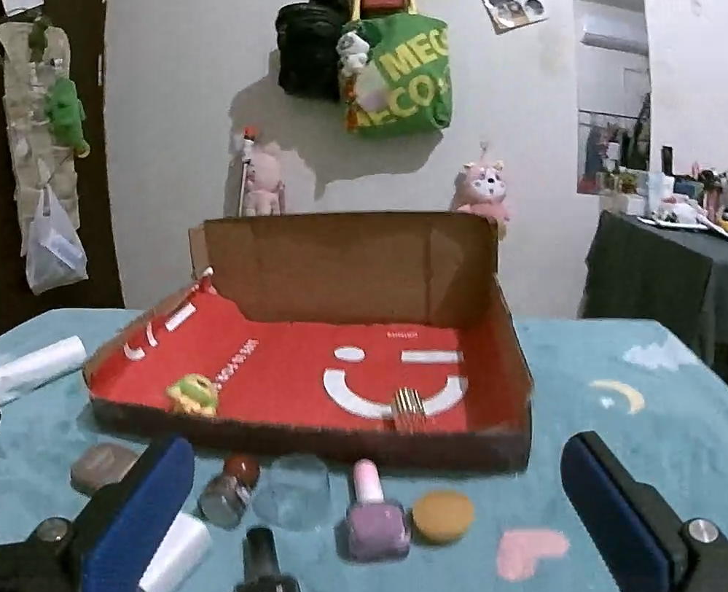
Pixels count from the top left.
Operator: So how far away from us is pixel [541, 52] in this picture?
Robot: 124.3 centimeters
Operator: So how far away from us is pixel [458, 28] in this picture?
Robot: 125.2 centimeters
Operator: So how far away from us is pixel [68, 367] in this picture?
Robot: 42.8 centimeters
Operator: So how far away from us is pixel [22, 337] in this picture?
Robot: 53.6 centimeters
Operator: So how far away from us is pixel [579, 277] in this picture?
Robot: 146.9 centimeters
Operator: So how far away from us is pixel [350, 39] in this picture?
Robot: 112.0 centimeters
